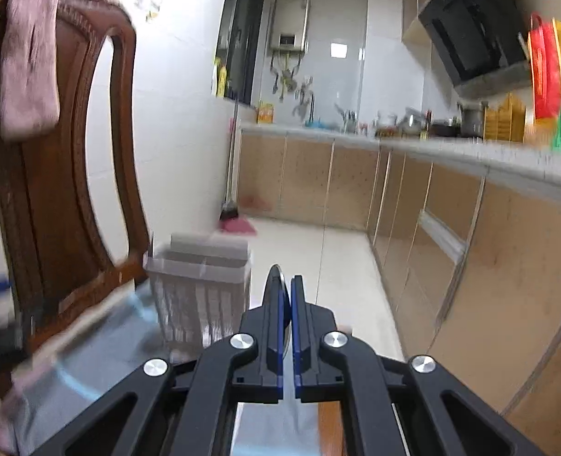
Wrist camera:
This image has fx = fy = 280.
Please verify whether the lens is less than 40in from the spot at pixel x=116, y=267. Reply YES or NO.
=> YES
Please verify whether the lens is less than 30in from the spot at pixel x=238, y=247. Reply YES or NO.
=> YES
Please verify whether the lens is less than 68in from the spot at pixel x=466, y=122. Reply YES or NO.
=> YES
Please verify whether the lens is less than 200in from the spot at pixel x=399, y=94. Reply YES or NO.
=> YES
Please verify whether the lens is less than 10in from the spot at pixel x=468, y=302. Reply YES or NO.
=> NO
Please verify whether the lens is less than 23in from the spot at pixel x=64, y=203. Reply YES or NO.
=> YES
